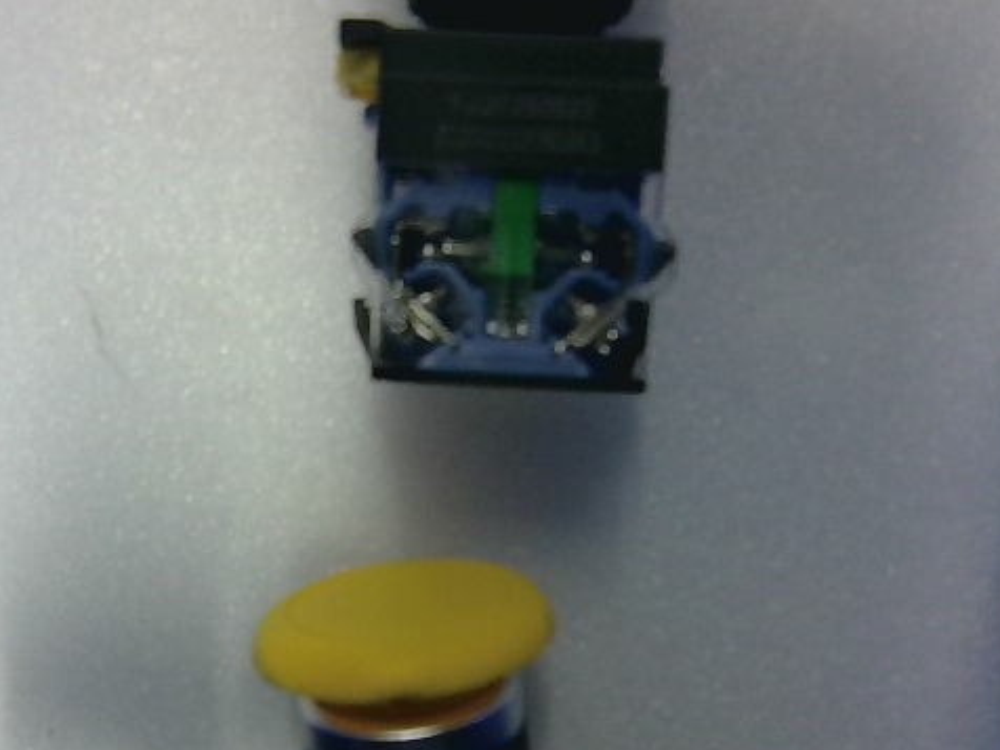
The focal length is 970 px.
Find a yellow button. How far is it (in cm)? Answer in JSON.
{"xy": [440, 625], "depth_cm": 14.4}
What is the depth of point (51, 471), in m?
0.17
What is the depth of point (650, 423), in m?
0.17
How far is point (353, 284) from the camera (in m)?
0.16
